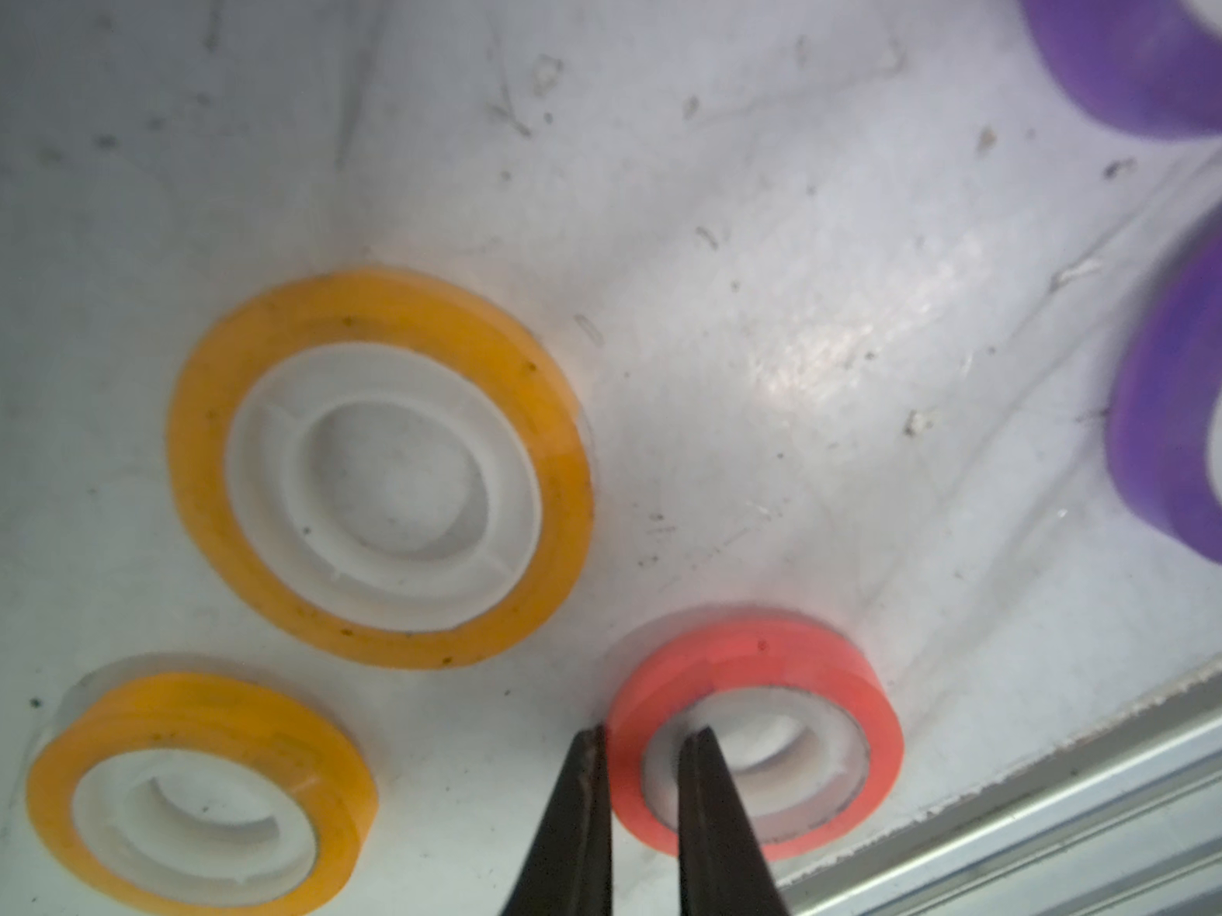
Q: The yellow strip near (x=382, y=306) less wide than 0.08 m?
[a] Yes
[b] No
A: a
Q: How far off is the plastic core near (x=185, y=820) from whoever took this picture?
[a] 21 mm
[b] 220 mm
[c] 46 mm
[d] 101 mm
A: d
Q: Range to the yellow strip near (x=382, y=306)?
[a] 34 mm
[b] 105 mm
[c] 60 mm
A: c
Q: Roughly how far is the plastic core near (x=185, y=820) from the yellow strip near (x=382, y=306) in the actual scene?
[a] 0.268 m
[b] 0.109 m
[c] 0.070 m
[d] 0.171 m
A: b
